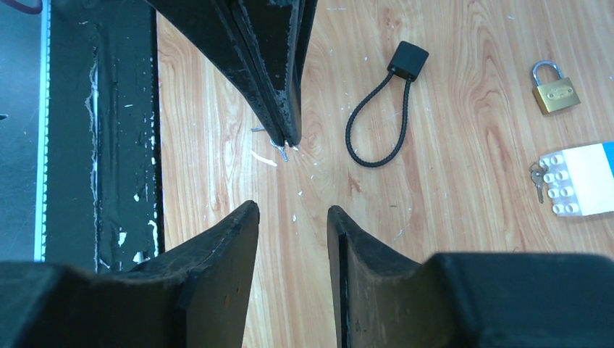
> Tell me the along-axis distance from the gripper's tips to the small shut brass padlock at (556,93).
about 19.2 cm
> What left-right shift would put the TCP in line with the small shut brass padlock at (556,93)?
right by 27.3 cm
